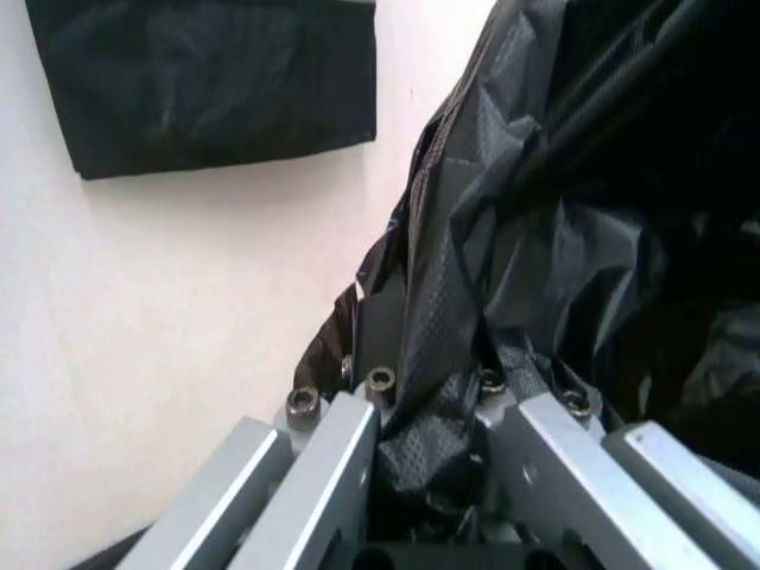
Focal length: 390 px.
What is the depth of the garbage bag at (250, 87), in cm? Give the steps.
Real span ≈ 29.8 cm
Edge pixels: (51, 89), (374, 86)
Apparent span = √((374 - 51)² + (89 - 86)²) = 323 px
Distance from the camera = focal length × real span / apparent span = 390 × 29.8 / 323 = 36.0 cm
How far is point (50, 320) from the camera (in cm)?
37.3
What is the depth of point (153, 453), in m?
0.48
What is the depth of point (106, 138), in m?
0.34
